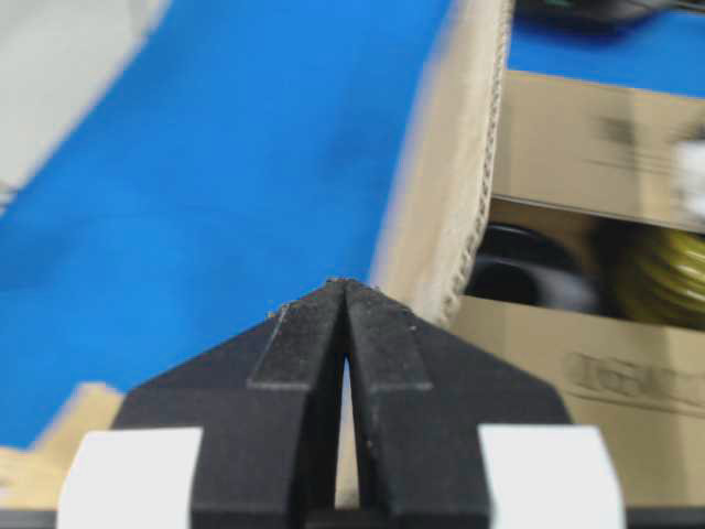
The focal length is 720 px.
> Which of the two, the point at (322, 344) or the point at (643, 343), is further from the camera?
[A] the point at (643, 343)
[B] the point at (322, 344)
A
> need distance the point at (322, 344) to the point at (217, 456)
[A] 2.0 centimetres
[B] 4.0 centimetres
B
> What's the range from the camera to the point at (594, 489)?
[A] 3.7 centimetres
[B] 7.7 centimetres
B
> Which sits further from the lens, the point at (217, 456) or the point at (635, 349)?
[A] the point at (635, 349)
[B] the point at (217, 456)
A
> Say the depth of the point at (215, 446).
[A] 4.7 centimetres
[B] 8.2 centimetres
B
